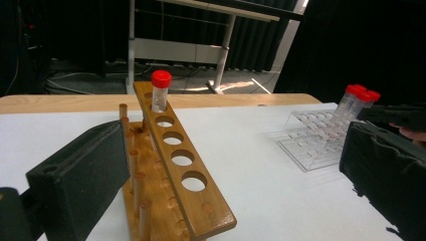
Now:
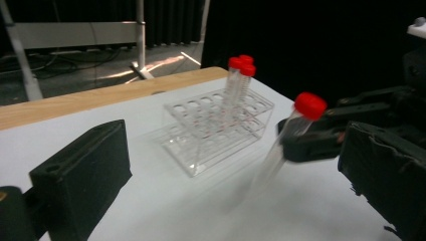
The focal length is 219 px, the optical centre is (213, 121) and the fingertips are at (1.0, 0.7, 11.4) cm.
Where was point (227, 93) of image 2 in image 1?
[337, 113]
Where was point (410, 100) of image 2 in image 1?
out of view
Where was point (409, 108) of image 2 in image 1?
out of view
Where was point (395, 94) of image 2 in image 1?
out of view
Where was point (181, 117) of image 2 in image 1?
[308, 123]
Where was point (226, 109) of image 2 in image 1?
[337, 125]
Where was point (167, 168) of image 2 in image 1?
[284, 161]
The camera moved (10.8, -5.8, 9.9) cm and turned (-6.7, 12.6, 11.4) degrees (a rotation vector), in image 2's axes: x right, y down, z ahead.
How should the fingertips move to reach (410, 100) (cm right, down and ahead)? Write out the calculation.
Same point in image 1: out of view, so can't triangulate
Depth ~ 17.1 cm
Right of the camera ~ 15.6 cm
Down from the camera ~ -1.6 cm
From the fingertips = (right, down, depth) - fingertips = (15.6, -1.6, 17.1) - (1.0, 0.7, 11.4) = (14.6, -2.3, 5.7) cm
Between the fingers? no
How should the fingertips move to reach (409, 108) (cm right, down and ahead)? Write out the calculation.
Same point in image 1: out of view, so can't triangulate
Depth ~ 16.7 cm
Right of the camera ~ 15.1 cm
Down from the camera ~ -0.9 cm
From the fingertips = (right, down, depth) - fingertips = (15.1, -0.9, 16.7) - (1.0, 0.7, 11.4) = (14.1, -1.6, 5.3) cm
Between the fingers? no
